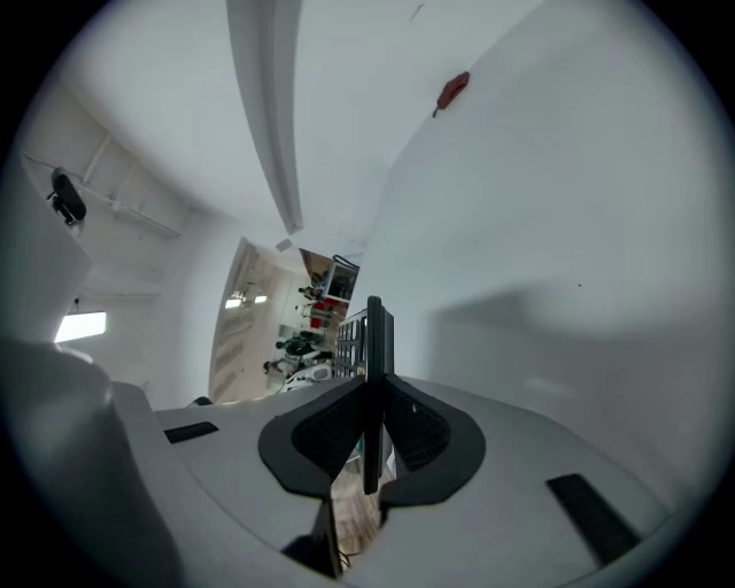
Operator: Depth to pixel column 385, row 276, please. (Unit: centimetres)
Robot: 43.1
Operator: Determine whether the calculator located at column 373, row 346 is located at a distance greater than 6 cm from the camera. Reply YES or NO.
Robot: YES
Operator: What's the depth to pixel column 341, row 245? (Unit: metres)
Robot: 2.076
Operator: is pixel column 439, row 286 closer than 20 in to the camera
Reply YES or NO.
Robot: YES
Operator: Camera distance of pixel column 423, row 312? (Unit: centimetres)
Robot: 24.5
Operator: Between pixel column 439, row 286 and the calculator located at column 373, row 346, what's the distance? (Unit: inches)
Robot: 6.3
